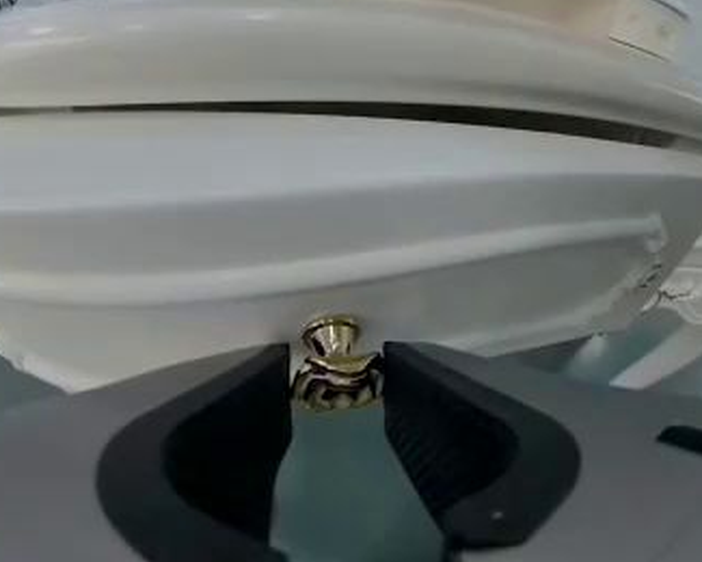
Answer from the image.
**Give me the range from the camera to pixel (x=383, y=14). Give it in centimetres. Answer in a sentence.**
The depth of pixel (x=383, y=14) is 7.1 centimetres.

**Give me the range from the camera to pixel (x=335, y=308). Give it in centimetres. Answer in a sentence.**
The depth of pixel (x=335, y=308) is 10.5 centimetres.

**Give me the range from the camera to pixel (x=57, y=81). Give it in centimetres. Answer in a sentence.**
The depth of pixel (x=57, y=81) is 6.9 centimetres.

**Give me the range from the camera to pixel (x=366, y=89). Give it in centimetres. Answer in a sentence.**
The depth of pixel (x=366, y=89) is 9.5 centimetres.

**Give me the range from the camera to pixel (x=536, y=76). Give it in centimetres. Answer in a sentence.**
The depth of pixel (x=536, y=76) is 9.8 centimetres.

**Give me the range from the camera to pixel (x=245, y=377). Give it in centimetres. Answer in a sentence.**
The depth of pixel (x=245, y=377) is 8.3 centimetres.

